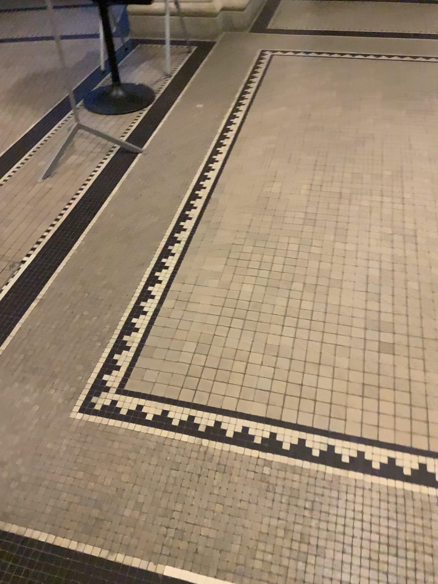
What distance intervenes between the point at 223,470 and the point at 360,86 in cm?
255

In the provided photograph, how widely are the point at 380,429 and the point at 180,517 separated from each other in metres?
0.59

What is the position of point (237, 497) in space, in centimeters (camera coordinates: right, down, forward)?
(5, 53, 121)

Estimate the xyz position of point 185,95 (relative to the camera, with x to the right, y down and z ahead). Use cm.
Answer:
(-20, -117, 296)

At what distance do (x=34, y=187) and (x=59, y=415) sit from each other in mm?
1286

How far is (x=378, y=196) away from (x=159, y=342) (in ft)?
3.92

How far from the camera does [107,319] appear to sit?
65.1 inches

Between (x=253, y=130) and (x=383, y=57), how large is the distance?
137 centimetres

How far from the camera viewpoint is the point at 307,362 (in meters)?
1.50

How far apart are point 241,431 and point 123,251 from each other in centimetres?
91

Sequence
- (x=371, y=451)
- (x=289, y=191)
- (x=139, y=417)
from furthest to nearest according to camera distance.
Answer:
(x=289, y=191)
(x=139, y=417)
(x=371, y=451)

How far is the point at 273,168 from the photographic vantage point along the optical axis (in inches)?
91.0

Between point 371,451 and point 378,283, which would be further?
point 378,283

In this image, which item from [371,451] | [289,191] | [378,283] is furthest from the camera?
[289,191]

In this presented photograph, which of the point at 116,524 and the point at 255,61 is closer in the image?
the point at 116,524

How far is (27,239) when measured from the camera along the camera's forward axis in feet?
6.52

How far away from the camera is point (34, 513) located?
120 cm

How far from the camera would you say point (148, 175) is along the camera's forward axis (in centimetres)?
232

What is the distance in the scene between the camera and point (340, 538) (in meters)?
1.13

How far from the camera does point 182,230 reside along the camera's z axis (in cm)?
200

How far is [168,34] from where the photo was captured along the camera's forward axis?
3.72 metres

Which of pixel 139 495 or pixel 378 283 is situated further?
pixel 378 283

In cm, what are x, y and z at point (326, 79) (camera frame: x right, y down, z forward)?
(68, -130, 305)
